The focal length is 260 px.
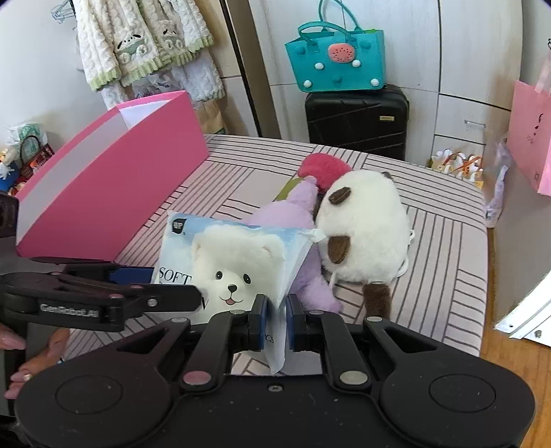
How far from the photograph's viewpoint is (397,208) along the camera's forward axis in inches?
6.58

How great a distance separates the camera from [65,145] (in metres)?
0.325

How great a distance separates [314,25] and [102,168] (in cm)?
63.6

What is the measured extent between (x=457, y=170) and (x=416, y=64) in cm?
44.8

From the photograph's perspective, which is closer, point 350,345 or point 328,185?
point 350,345

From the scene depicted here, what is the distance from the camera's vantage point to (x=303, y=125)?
1.128 metres

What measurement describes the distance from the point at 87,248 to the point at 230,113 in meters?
1.270

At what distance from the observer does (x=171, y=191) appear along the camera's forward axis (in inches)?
13.17

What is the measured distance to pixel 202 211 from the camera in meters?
0.299

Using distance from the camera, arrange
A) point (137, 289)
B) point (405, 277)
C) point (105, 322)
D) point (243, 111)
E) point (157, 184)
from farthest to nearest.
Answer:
point (243, 111) > point (157, 184) > point (405, 277) > point (137, 289) > point (105, 322)

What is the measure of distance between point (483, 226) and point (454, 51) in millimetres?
854

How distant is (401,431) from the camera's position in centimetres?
3.5

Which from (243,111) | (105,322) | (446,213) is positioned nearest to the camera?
(105,322)

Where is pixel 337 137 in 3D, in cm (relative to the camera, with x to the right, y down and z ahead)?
(21.1, -29.9, 86.6)

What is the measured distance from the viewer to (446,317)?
0.535 ft

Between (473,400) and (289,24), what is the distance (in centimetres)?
110.0

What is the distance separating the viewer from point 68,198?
0.203 metres

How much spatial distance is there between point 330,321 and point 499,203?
44.81 inches

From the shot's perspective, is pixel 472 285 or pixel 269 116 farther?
pixel 269 116

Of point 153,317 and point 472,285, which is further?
point 153,317

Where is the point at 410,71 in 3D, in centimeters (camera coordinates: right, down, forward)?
(49.4, -57.1, 76.8)

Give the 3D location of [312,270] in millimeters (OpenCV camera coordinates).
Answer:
(25, 32, 178)

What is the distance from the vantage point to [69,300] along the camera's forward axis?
101 mm
